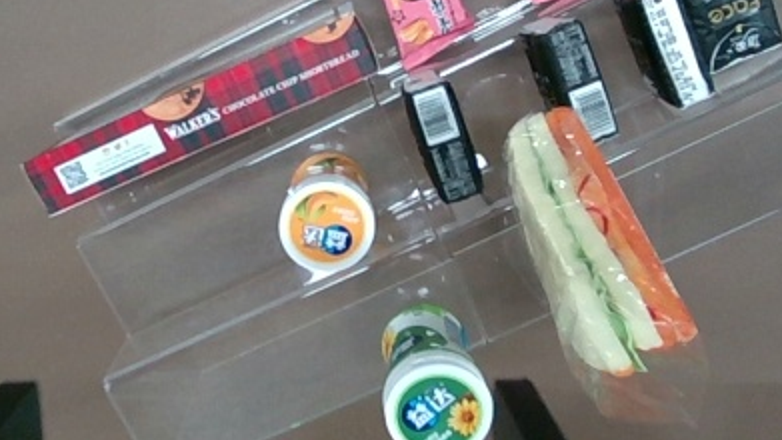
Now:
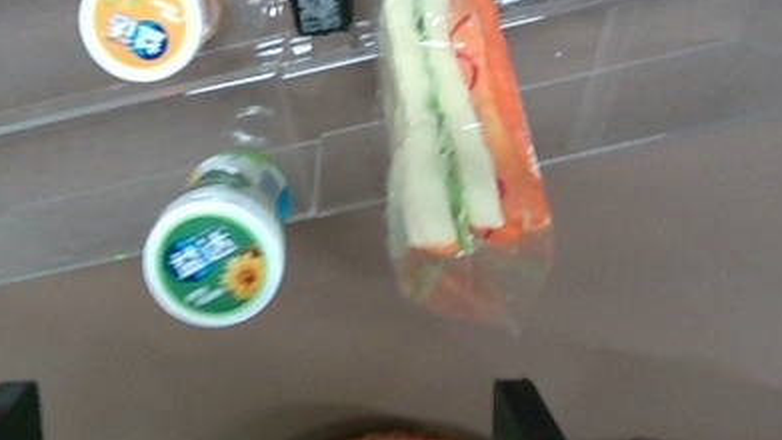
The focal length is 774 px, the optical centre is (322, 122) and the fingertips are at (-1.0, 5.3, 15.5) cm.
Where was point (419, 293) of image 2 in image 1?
[608, 407]
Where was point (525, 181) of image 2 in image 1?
[668, 302]
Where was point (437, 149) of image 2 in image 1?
[594, 291]
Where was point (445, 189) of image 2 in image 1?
[610, 323]
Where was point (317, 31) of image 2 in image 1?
[459, 197]
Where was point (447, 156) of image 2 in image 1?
[604, 296]
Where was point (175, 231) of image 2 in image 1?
[405, 394]
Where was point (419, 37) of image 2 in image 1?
[553, 200]
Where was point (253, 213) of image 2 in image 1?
[461, 367]
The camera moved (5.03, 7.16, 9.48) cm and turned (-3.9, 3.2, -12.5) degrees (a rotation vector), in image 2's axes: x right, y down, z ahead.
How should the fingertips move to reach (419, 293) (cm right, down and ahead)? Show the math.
Same point in image 1: (608, 407)
Lens distortion: small
Corrected for the turn = (608, 407) rotated by (3.9, -3.2, 12.5) degrees = (494, 393)
Parallax in y = 393 - 293 = 100 px
Pixels from centre = 393 - 122 = 271 px
Depth = (focal length * move down - pixels from centre * move ahead) / parallax = (774 * 7.16 - 271 * 9.48) / 100 = (5541.84 - 2569.08) / 100 = 2972.76 / 100 = 29.7 cm
Right of the camera = (x - centre x) * depth / focal length = (419 - 322) * 29.7 / 774 = 3.7 cm
Down from the camera = (y - centre y) * depth / focal length = (293 - 122) * 29.7 / 774 = 6.6 cm
From the fingertips = (right, down, depth) - fingertips = (3.7, 6.6, 29.7) - (-1.0, 5.3, 15.5) = (4.7, 1.3, 14.2) cm
Between the fingers? no
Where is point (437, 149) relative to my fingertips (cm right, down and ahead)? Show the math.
Same point in image 1: (594, 291)
Lens distortion: small
Corrected for the turn = (594, 291) rotated by (3.9, -3.2, 12.5) degrees = (507, 283)
Parallax in y = 283 - 149 = 134 px
Pixels from centre = 283 - 122 = 161 px
Depth = (focal length * move down - pixels from centre * move ahead) / parallax = (774 * 7.16 - 161 * 9.48) / 134 = (5541.84 - 1526.28) / 134 = 4015.56 / 134 = 30.0 cm
Right of the camera = (x - centre x) * depth / focal length = (437 - 322) * 30.0 / 774 = 4.5 cm
Down from the camera = (y - centre y) * depth / focal length = (149 - 122) * 30.0 / 774 = 1.0 cm
From the fingertips = (right, down, depth) - fingertips = (4.5, 1.0, 30.0) - (-1.0, 5.3, 15.5) = (5.5, -4.3, 14.5) cm
Between the fingers? no
